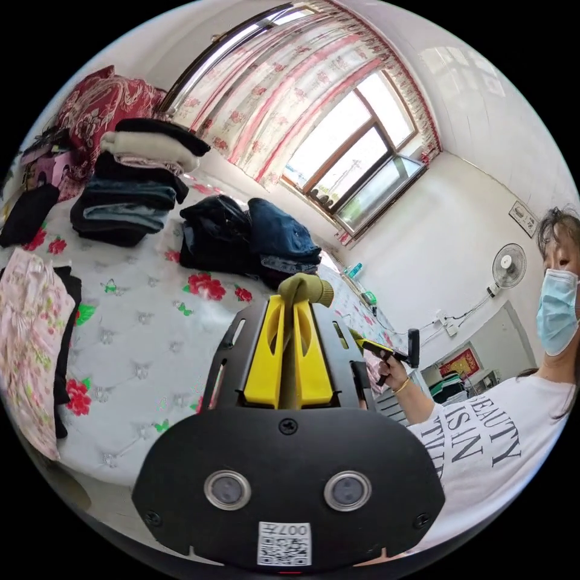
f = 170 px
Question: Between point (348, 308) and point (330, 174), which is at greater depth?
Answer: Point (330, 174)

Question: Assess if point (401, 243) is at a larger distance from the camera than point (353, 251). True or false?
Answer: False

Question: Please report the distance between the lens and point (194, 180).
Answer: Approx. 1.23 m

